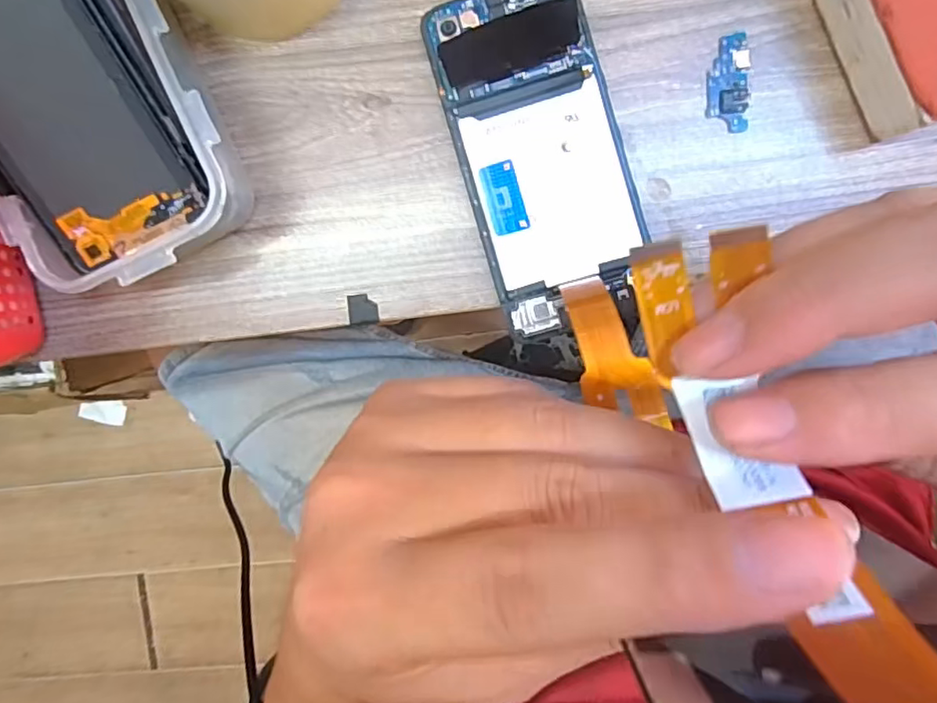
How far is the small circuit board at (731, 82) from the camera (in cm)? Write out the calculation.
Edge pixels: (734, 32), (732, 133)
Physical size ~ 4.6 cm
Size in pixels = sqrt((734 - 732)**2 + (133 - 32)**2) = 101 px
Focal length ~ 590 px
Distance = focal length * physical size / size in pixels = 590 * 4.6 / 101 = 26.9 cm
